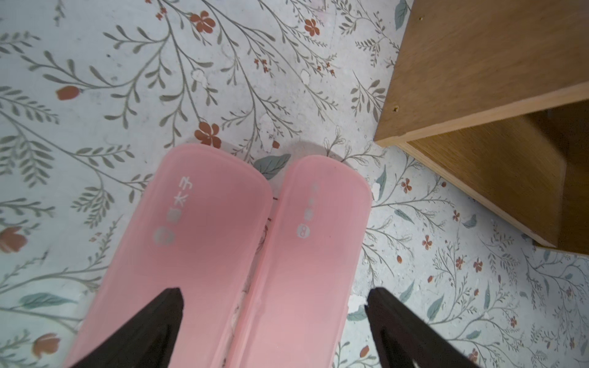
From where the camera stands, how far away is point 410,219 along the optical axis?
8.10 inches

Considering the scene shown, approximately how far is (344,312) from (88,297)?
165mm

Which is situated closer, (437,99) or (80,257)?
(80,257)

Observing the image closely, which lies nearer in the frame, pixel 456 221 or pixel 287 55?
pixel 287 55

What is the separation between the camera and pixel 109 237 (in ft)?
0.40

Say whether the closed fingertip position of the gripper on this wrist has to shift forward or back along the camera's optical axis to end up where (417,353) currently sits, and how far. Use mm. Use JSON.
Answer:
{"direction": "back", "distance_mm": 29}

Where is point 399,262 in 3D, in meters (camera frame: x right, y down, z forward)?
(0.114, 0.072, 0.197)

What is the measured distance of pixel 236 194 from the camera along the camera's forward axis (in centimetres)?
13.3

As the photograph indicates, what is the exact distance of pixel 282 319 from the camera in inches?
5.47

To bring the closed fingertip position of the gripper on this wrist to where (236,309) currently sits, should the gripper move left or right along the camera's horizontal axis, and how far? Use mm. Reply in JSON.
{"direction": "left", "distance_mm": 31}

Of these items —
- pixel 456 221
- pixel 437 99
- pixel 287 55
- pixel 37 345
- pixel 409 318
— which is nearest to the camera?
pixel 409 318

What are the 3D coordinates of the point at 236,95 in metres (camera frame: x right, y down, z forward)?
(-0.033, -0.060, 0.152)

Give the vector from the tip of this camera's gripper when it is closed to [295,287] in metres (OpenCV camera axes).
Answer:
(0.010, 0.018, 0.046)

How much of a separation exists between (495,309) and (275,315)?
0.931 ft

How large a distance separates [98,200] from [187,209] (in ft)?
0.17

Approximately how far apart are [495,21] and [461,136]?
10.1 centimetres

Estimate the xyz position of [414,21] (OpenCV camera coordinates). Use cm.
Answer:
(13.3, -14.9, 20.3)

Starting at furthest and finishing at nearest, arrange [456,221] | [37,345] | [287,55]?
1. [456,221]
2. [287,55]
3. [37,345]

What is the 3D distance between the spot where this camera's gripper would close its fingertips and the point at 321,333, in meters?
0.08

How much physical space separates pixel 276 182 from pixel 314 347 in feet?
0.37

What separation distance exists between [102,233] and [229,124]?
3.91 inches

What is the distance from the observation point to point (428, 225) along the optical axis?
0.699ft

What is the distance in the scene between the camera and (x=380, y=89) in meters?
0.20

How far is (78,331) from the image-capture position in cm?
11.5

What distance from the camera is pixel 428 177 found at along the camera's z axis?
0.22 m

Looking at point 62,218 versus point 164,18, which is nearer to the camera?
point 62,218

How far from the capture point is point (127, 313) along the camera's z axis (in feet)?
0.36
